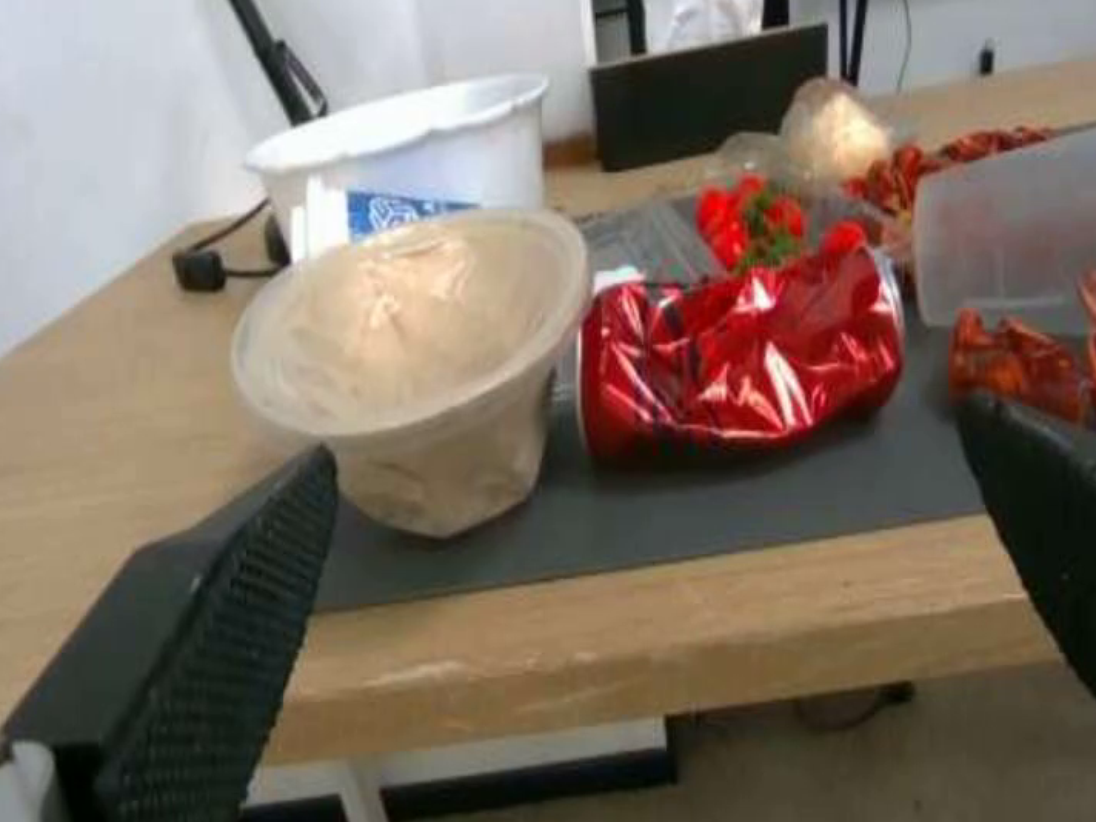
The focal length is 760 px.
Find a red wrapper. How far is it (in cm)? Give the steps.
Position in the image: (735, 364)
Endpoints: (580, 389), (903, 325)
Size in pixels = √((903 − 580)² + (389 − 325)²) = 329 px
Physical size ≈ 12.5 cm
Depth = focal length × physical size ÷ size in pixels = 760 × 12.5 ÷ 329 = 28.9 cm
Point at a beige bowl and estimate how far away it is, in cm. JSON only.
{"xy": [407, 348], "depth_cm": 37.0}
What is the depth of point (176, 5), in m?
0.789
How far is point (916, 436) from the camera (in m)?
0.293
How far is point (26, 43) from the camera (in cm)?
79.9
